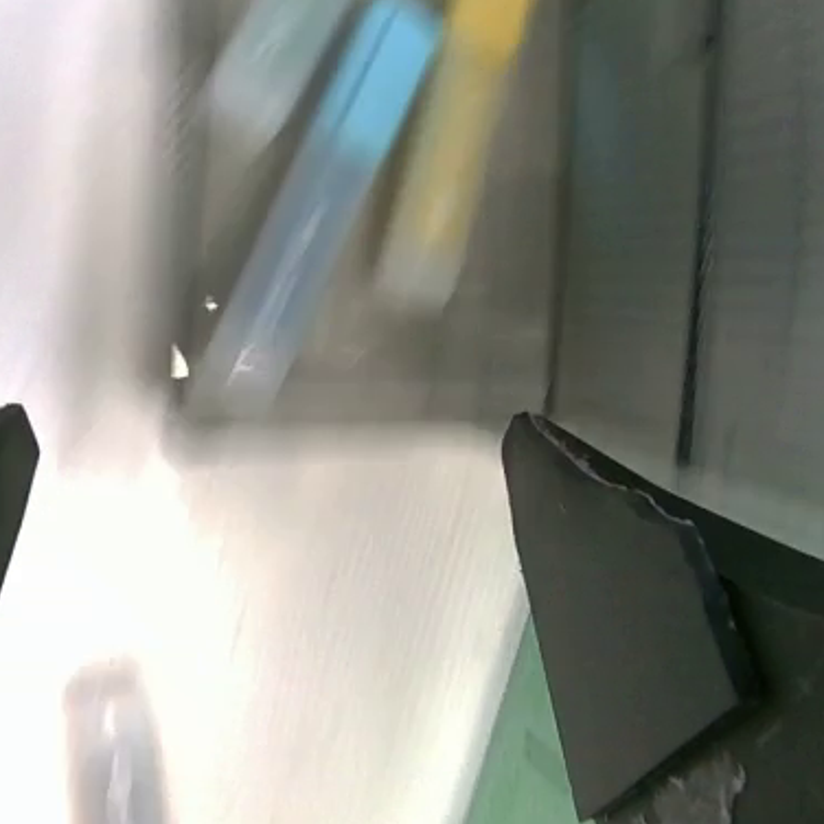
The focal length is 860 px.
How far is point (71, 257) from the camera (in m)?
0.246
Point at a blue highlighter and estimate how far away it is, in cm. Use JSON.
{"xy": [325, 182], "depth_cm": 24.7}
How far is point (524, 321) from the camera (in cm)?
28.6
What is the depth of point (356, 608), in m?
0.277
